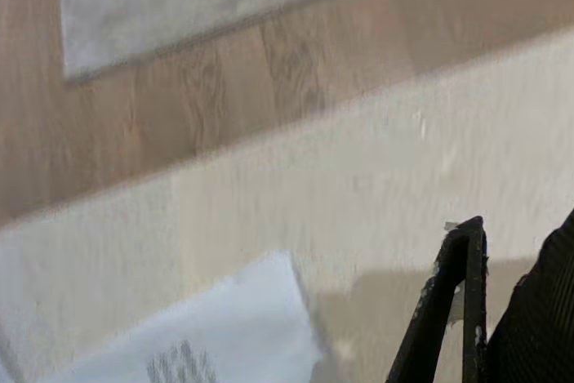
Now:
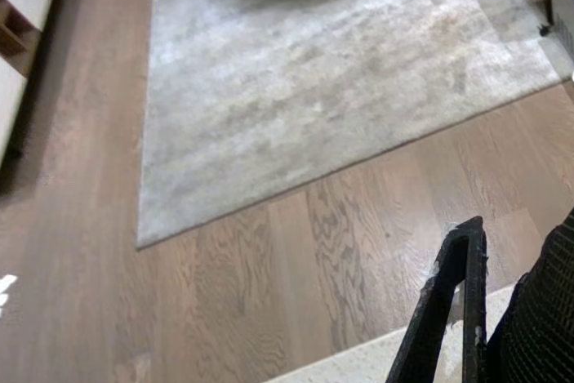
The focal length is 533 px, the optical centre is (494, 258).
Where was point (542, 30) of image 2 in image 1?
out of view
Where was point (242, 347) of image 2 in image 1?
hidden
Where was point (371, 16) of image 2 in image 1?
out of view
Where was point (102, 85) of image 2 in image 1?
out of view
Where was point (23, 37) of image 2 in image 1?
out of view
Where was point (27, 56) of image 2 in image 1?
out of view
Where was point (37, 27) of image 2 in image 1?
out of view
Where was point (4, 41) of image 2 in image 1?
out of view
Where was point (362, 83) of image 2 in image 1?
out of view
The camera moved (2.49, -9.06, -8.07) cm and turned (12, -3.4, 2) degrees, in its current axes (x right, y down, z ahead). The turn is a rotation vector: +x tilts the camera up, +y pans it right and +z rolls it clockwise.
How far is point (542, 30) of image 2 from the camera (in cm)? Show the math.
In image 1: out of view, so can't triangulate
Depth ≈ 199.7 cm
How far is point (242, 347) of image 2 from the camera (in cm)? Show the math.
In image 1: hidden, so can't triangulate
Depth ≈ 148.5 cm
